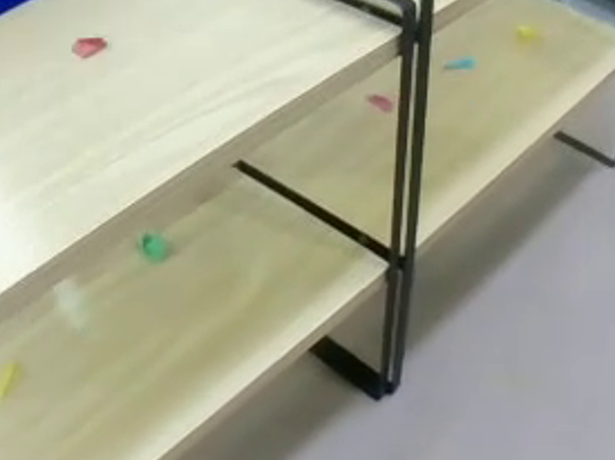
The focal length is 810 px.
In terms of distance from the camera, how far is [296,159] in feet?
2.05

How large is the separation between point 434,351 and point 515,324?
8.2cm

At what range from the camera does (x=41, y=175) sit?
34.1 cm

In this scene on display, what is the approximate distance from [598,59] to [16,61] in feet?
1.76

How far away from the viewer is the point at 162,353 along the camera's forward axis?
1.622 feet

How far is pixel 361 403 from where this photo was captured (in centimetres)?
65.5

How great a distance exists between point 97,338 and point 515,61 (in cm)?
45.0

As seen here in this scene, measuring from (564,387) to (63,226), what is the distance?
0.49 m

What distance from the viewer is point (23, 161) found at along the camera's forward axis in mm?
350

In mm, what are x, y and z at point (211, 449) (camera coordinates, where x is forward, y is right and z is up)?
(622, -74, -173)

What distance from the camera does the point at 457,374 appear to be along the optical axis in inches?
26.53

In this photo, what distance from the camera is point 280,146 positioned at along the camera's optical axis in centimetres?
63.5

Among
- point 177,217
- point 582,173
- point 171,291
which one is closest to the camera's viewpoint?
point 171,291

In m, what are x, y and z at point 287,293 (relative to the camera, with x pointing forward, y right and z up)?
(0.529, -0.013, -0.041)

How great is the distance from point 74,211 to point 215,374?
191 millimetres

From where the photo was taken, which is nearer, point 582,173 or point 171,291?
point 171,291

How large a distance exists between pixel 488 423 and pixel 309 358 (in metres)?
0.16

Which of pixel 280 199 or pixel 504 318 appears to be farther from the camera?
pixel 504 318

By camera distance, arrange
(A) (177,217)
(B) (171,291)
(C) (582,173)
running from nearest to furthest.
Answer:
(B) (171,291)
(A) (177,217)
(C) (582,173)

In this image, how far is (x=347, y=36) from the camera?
41.6cm

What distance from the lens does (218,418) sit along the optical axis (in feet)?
1.54

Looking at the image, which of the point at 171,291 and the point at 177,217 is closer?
the point at 171,291

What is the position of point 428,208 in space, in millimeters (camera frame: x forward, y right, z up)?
(583, 87, 16)
